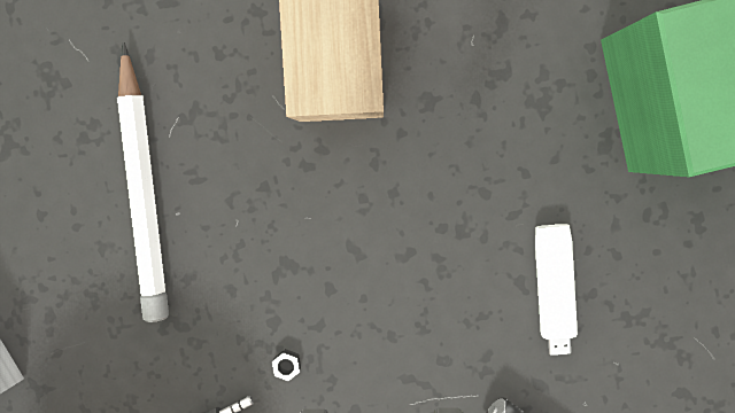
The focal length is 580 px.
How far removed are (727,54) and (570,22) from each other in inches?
2.28

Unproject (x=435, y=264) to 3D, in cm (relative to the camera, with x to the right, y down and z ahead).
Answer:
(2.6, 2.2, 22.1)

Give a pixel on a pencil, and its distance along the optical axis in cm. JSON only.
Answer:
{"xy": [141, 194], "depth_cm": 21.2}

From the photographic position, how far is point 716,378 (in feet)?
0.731

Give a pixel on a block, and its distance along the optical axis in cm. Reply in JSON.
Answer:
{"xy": [331, 59], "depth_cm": 18.2}

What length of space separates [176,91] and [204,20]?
1.11 inches

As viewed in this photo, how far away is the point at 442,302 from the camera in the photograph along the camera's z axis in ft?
0.730

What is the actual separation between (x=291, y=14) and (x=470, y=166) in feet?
0.279

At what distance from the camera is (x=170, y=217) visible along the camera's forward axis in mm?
222

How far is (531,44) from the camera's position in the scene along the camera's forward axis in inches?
8.37

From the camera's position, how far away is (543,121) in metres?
0.215

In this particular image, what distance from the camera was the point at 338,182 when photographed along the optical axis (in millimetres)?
219

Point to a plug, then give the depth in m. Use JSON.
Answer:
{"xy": [556, 287], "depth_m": 0.214}

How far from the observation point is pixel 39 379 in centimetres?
22.9

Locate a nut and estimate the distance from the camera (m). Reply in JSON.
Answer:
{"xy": [283, 372], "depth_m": 0.224}

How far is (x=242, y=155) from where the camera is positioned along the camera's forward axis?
0.219 metres

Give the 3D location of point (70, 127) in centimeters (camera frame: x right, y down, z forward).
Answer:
(-11.2, -3.0, 22.0)

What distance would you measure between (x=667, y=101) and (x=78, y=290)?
0.218 metres
